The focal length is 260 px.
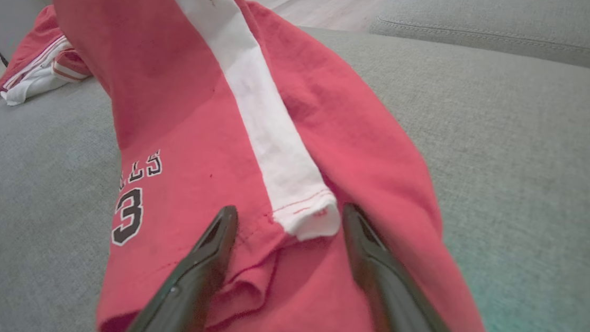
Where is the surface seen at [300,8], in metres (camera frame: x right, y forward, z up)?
(0.033, 1.649, 0.938)

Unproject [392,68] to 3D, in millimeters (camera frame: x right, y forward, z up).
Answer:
(76, 215, 76)

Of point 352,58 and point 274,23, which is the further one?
point 352,58

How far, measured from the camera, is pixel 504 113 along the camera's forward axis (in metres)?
0.158

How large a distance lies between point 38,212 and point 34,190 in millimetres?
28

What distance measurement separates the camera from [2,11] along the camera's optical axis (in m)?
1.396

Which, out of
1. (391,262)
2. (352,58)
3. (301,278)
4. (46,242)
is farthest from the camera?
(352,58)

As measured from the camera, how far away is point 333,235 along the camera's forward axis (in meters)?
0.105

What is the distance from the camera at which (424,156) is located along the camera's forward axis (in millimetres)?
138

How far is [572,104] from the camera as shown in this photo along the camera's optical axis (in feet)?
0.526

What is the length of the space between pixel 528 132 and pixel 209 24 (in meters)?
0.194

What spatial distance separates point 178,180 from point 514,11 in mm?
467

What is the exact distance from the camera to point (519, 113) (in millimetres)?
156

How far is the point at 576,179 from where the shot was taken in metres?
0.118

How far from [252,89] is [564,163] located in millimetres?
161

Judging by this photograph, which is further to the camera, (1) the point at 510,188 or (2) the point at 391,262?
(1) the point at 510,188

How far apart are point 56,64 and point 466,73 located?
1.267 feet

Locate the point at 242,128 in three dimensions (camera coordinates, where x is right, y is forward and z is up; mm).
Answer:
(-27, 138, 19)

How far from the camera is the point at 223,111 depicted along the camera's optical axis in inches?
5.96

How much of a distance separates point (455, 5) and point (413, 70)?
280 millimetres

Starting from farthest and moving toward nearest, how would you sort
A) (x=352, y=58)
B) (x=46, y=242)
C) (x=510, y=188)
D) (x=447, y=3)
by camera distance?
(x=447, y=3), (x=352, y=58), (x=46, y=242), (x=510, y=188)

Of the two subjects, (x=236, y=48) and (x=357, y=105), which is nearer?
(x=357, y=105)

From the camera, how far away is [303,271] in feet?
0.322
